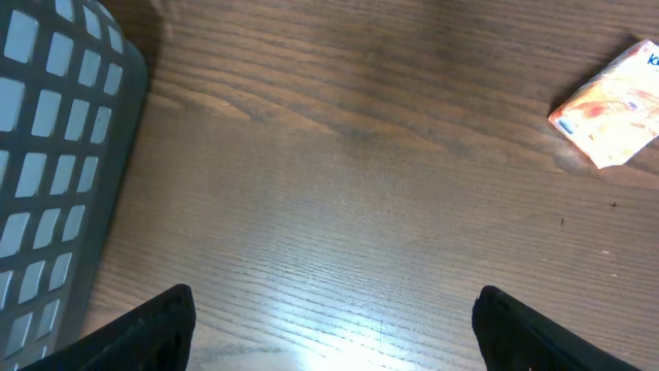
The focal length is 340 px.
how far should the hand go to the side and up or down to be in front of the grey lattice basket at (72, 66)
(Unit: centimeters)
Answer: Needs 15.6cm left and 5.0cm up to point at the grey lattice basket at (72, 66).
Determine the axial distance between the fingertips and the grey lattice basket at (72, 66). (Unit: centimeters)
Answer: I'd say 13.9cm.
